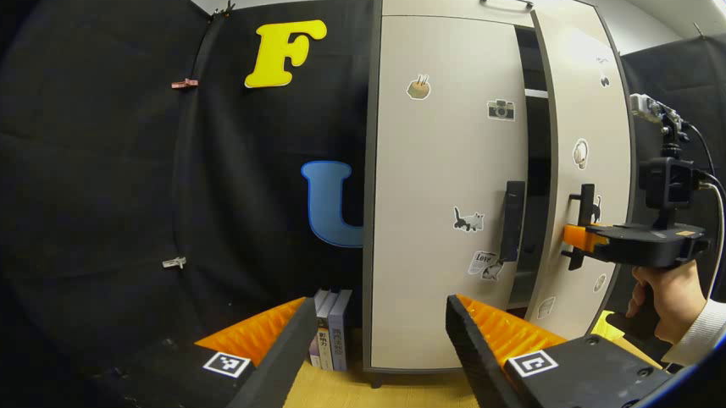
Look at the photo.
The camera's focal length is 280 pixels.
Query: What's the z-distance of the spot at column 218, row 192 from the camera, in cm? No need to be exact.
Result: About 86 centimeters.
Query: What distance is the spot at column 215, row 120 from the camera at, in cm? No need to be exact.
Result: About 80 centimeters.
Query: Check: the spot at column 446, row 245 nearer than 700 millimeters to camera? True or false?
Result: True.
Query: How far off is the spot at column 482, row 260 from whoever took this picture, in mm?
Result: About 429 millimeters.
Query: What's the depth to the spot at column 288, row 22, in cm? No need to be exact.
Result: About 76 centimeters.
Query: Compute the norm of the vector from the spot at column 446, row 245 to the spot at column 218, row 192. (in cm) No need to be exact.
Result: About 78 centimeters.
